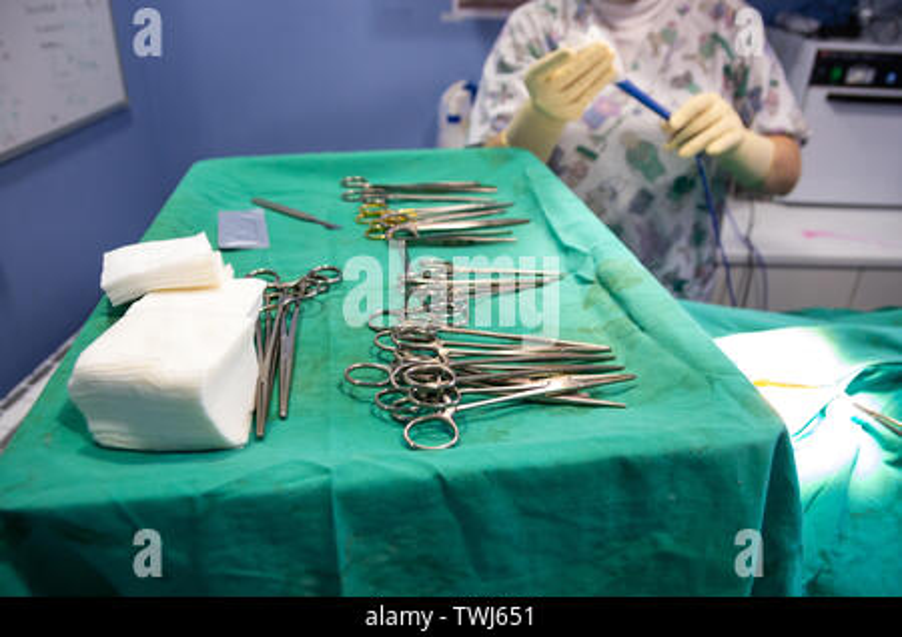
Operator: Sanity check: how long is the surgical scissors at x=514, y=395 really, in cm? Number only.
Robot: 12.5
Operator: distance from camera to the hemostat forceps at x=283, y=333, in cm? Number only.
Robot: 48.2
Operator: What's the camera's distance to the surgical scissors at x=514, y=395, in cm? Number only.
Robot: 42.6
